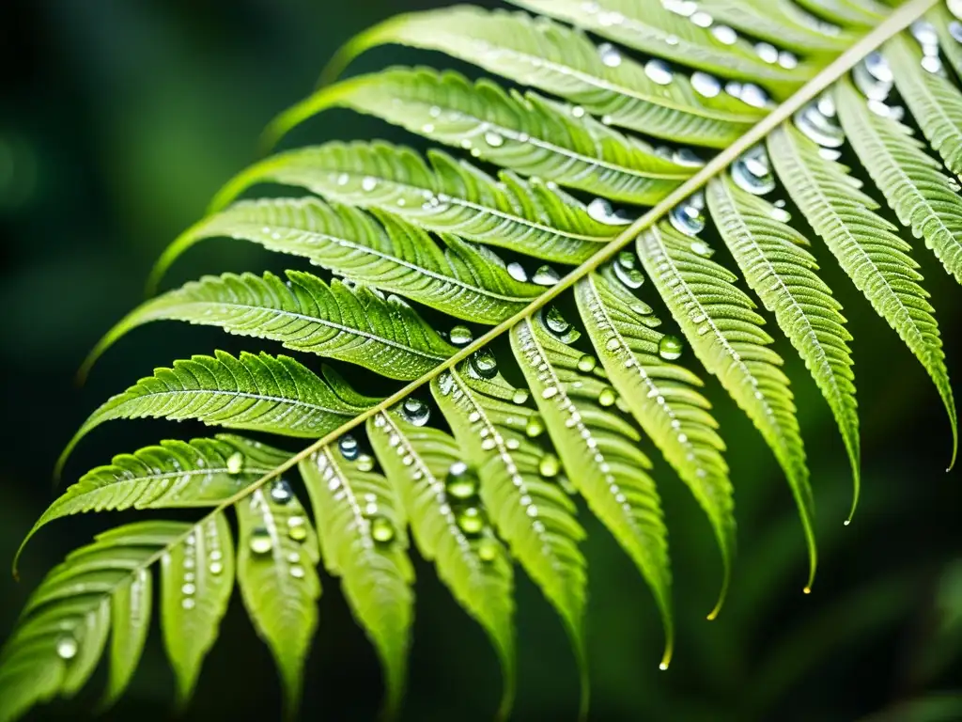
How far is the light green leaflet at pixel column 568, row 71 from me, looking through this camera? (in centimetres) 10.0 centimetres
